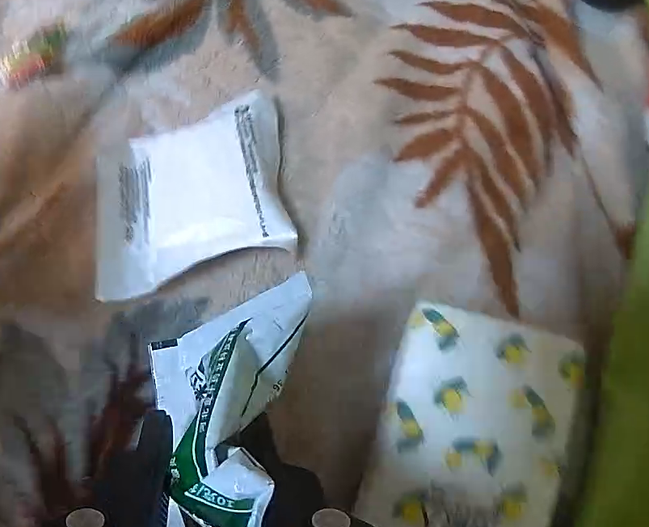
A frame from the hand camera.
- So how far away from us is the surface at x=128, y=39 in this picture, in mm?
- 222 millimetres
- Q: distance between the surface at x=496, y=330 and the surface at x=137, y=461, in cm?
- 9.6 centimetres
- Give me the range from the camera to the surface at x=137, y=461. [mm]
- 88 millimetres
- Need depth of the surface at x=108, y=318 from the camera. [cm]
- 16.7 centimetres
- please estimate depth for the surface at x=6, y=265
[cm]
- 17.8 centimetres
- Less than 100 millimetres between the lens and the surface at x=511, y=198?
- no
